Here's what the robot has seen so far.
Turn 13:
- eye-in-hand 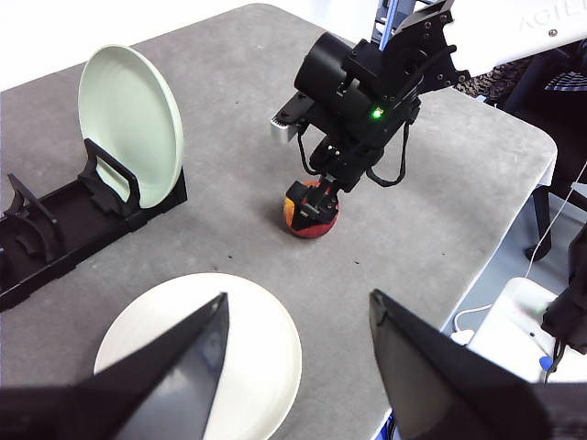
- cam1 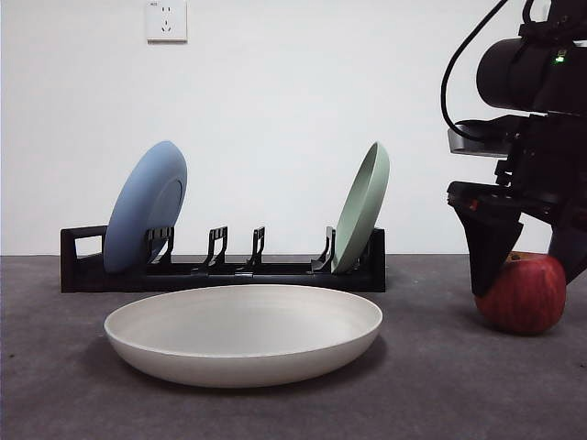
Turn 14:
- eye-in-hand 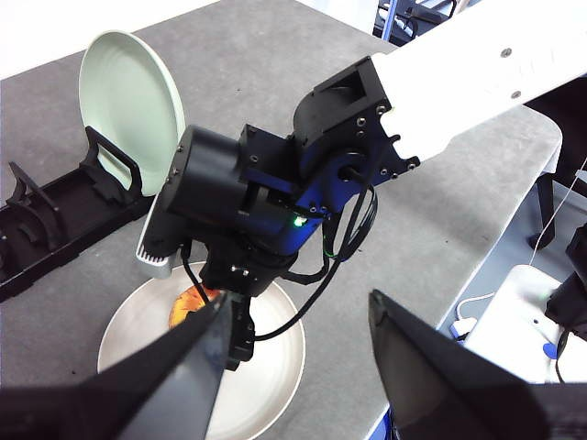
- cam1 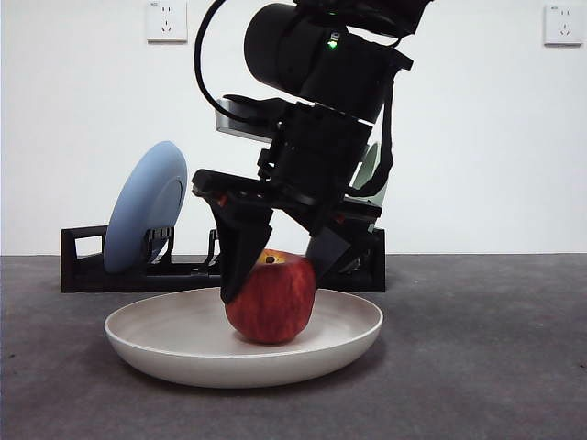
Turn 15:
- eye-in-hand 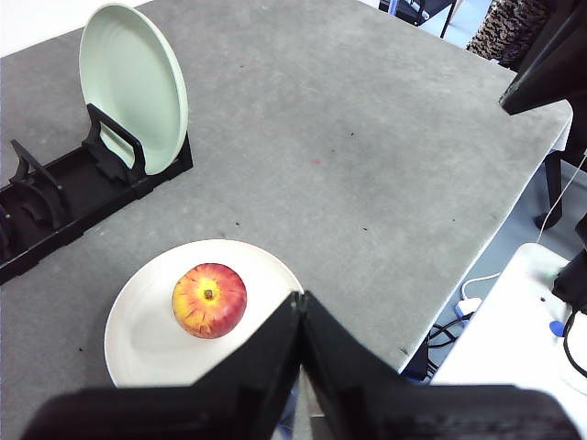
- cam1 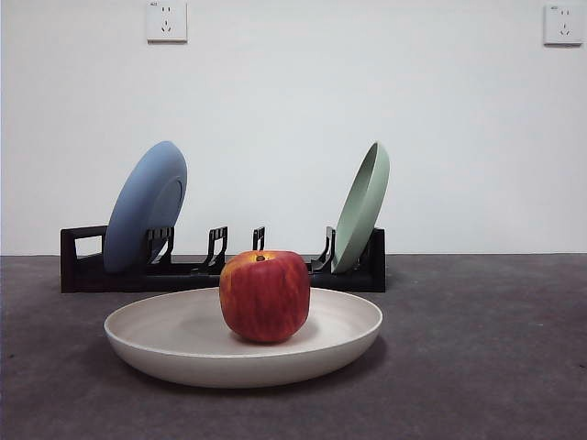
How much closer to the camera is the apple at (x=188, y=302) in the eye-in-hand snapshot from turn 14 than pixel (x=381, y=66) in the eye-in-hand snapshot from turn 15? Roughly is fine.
34 cm
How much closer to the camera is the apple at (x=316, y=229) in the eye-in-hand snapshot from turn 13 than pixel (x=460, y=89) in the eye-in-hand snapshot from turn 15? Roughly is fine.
21 cm
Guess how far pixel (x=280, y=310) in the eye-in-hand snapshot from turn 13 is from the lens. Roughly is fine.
around 47 cm
